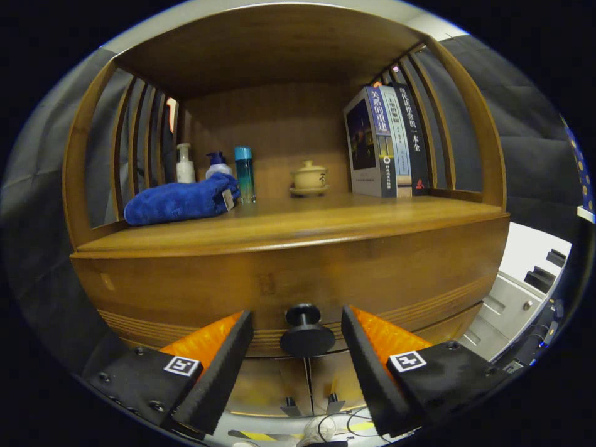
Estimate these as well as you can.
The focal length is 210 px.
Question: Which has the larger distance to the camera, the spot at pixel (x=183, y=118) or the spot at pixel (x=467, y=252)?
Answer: the spot at pixel (x=183, y=118)

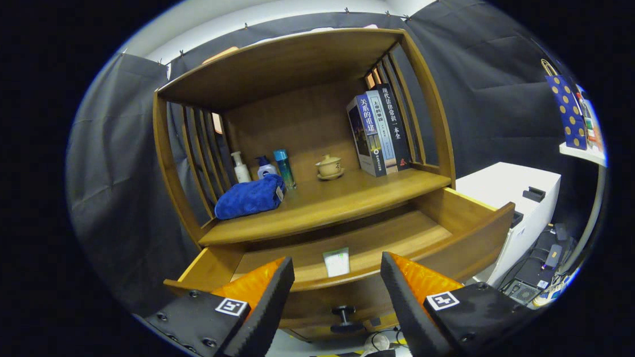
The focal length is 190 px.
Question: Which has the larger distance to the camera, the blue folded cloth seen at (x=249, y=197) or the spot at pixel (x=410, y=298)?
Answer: the blue folded cloth seen at (x=249, y=197)

